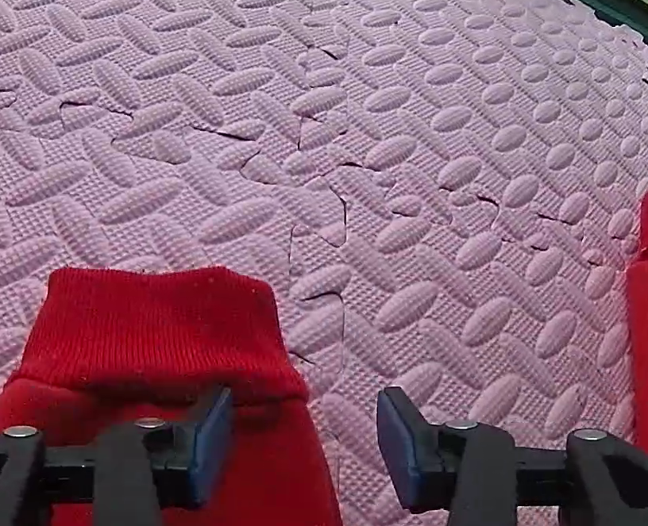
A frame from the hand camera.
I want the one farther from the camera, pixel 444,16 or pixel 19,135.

Farther: pixel 444,16

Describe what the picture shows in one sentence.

A dark two-fingered gripper is held over red fabric with a ribbed edge, lying on pale pink interlocking foam tiles with a raised pattern.

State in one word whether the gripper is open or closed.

Open

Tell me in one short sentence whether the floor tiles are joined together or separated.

The tiles are joined together.

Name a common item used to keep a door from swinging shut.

A doorstop

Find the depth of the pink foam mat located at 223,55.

I'd estimate 27.2cm.

